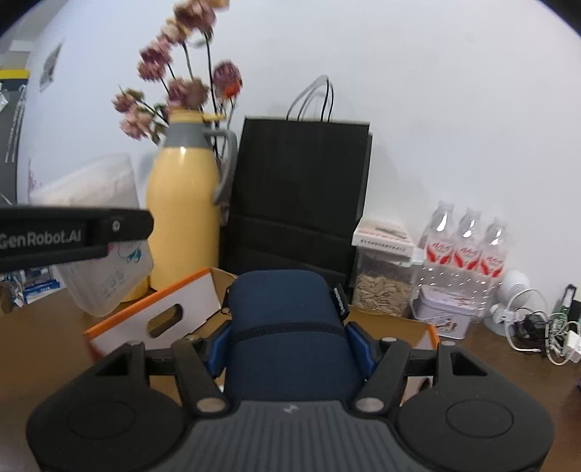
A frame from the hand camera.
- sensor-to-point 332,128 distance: 16.3 in
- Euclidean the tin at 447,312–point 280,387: 16.3 in
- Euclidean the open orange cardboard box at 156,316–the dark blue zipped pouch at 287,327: 10.1 in
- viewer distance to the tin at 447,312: 15.7 in
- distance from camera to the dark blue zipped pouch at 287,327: 4.2 in
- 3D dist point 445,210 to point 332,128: 10.3 in
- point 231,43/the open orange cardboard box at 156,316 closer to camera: the open orange cardboard box at 156,316
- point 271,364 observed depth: 3.6 in
